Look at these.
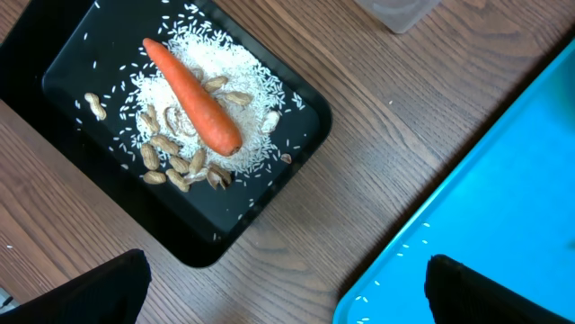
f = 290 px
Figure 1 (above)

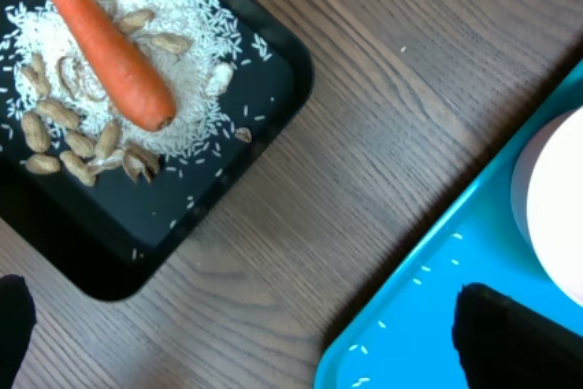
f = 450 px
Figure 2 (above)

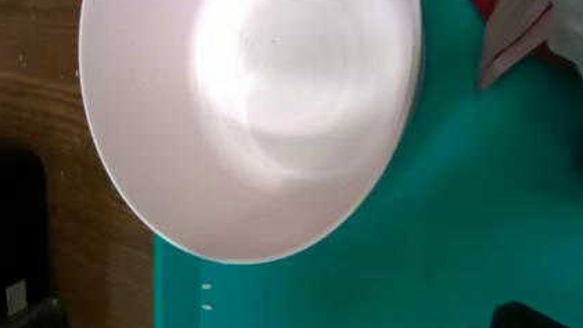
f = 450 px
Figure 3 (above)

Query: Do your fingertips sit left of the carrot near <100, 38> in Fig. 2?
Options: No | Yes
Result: No
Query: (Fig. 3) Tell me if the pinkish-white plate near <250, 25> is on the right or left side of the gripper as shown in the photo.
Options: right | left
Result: left
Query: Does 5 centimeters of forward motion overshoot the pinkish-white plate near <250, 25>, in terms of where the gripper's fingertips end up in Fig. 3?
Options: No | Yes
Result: No
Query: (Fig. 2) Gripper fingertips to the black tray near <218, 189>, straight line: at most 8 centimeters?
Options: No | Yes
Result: No
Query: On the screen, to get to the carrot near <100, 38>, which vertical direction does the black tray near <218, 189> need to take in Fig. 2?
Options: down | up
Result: up
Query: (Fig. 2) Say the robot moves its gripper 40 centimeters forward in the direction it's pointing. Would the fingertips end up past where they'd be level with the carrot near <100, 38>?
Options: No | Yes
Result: Yes
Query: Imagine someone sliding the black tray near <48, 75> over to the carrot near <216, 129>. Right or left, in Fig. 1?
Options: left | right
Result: right
